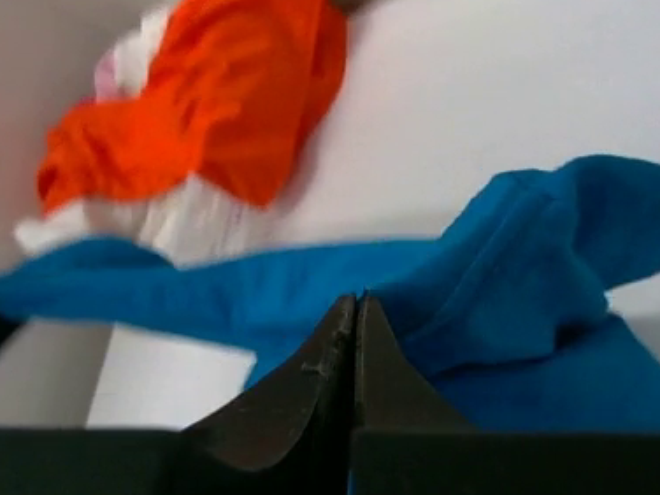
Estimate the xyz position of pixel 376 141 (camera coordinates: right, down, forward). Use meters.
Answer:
(0.045, -0.102, 0.658)

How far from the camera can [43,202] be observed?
858mm

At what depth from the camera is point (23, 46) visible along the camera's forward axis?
2.902ft

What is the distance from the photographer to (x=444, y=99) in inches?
24.10

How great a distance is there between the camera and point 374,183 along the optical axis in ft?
2.102

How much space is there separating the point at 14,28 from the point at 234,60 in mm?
375

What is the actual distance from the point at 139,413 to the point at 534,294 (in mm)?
666

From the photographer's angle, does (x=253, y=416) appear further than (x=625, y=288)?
No

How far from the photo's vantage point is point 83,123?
0.829 metres

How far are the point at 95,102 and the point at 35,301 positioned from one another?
477mm

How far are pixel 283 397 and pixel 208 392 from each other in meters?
0.639

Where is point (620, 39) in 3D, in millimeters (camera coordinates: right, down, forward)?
(222, -159, 503)

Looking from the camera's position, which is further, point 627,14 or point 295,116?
point 295,116

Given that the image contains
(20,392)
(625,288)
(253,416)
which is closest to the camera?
(253,416)

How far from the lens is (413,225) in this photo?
588mm

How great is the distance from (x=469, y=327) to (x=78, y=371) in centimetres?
81.4

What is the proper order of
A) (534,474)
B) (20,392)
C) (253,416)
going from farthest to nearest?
(20,392) → (253,416) → (534,474)

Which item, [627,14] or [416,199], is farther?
[416,199]

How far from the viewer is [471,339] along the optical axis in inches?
6.98

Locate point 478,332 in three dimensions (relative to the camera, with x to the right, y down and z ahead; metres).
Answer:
(0.039, 0.022, 0.178)

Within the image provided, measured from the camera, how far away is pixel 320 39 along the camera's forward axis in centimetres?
72.3

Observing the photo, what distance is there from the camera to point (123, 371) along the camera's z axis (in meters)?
0.832

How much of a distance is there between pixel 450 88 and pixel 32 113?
1.819ft
